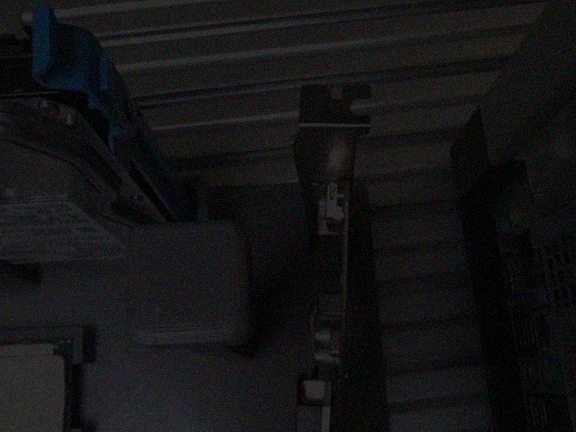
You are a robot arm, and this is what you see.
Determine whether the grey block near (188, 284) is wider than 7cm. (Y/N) N
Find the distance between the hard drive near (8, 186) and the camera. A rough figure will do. 15cm
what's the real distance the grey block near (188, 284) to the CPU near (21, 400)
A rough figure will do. 17cm
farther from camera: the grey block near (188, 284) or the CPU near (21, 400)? the CPU
